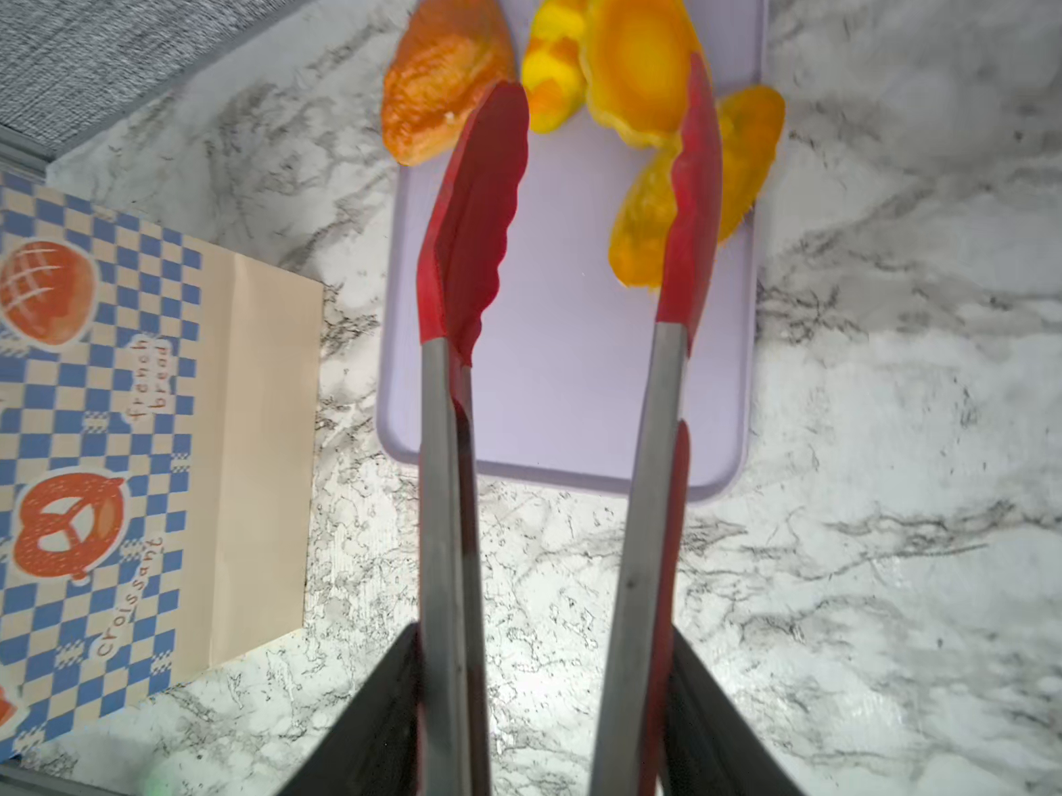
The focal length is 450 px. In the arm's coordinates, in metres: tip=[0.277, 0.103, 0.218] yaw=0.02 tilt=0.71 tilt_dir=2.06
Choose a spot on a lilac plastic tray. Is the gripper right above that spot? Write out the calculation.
Lilac plastic tray: at (563, 350)
Where the gripper would land: (664, 532)
Offset right in the picture ≈ -0.065 m
Offset up in the picture ≈ 0.111 m
Picture right, in the arm's axes = (cos(yaw), sin(yaw)) = (cos(0.02), sin(0.02)) = (1.000, 0.020)
Picture up, in the arm's axes = (-sin(yaw), cos(yaw)) = (-0.020, 1.000)
Move = offset right * picture right + offset up * picture up = -0.065 * (1.000, 0.020) + 0.111 * (-0.020, 1.000) = (-0.067, 0.110) m
Target = tip + move = (0.277, 0.103) + (-0.067, 0.110) = (0.210, 0.213) m
Length of the move = sqrt((-0.067)^2 + 0.110^2) = 0.129 m
Lined up (within 0.02 m)? 0.129 >= 0.02, so no
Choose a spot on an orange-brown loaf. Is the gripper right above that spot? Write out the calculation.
Orange-brown loaf: at (454, 57)
Where the gripper would land: (664, 532)
Offset right in the picture ≈ -0.126 m
Offset up in the picture ≈ 0.301 m
Picture right, in the arm's axes = (cos(yaw), sin(yaw)) = (cos(0.02), sin(0.02)) = (1.000, 0.020)
Picture up, in the arm's axes = (-sin(yaw), cos(yaw)) = (-0.020, 1.000)
Move = offset right * picture right + offset up * picture up = -0.126 * (1.000, 0.020) + 0.301 * (-0.020, 1.000) = (-0.132, 0.298) m
Target = tip + move = (0.277, 0.103) + (-0.132, 0.298) = (0.145, 0.401) m
Length of the move = sqrt((-0.132)^2 + 0.298^2) = 0.326 m
Lined up (within 0.02 m)? 0.326 >= 0.02, so no
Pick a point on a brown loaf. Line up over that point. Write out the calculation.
Brown loaf: at (44, 277)
Where the gripper would land: (664, 532)
Offset right in the picture ≈ -0.295 m
Offset up in the picture ≈ 0.126 m
Picture right, in the arm's axes = (cos(yaw), sin(yaw)) = (cos(0.02), sin(0.02)) = (1.000, 0.020)
Picture up, in the arm's axes = (-sin(yaw), cos(yaw)) = (-0.020, 1.000)
Move = offset right * picture right + offset up * picture up = -0.295 * (1.000, 0.020) + 0.126 * (-0.020, 1.000) = (-0.298, 0.120) m
Target = tip + move = (0.277, 0.103) + (-0.298, 0.120) = (-0.021, 0.223) m
Length of the move = sqrt((-0.298)^2 + 0.120^2) = 0.321 m
Lined up before the move (within 0.02 m)? 0.321 >= 0.02, so no
